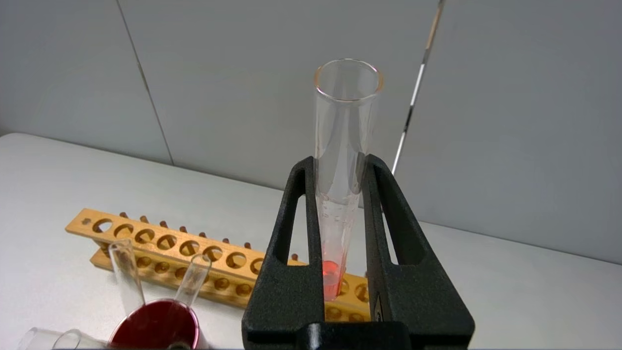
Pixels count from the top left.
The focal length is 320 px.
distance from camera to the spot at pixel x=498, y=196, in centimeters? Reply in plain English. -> Along the camera's viewing axis, the spot at pixel x=498, y=196 is 45.8 centimeters out.
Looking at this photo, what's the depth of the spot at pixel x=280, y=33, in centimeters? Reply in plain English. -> From where the picture was taken, the spot at pixel x=280, y=33 is about 39.0 centimeters away.
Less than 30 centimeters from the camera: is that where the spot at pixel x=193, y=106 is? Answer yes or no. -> no
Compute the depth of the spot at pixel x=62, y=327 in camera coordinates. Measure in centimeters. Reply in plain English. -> The distance from the camera to the spot at pixel x=62, y=327 is 38.4 centimeters.
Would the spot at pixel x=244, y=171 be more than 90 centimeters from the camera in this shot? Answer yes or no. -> no
